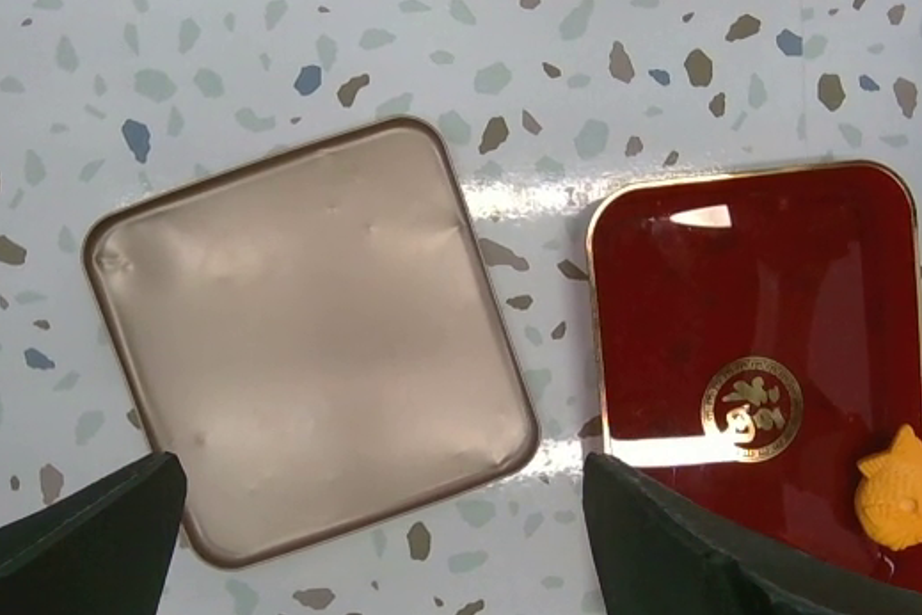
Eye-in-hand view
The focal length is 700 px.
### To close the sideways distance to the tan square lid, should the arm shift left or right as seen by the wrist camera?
Left.

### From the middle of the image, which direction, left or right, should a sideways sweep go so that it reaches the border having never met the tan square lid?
Right.

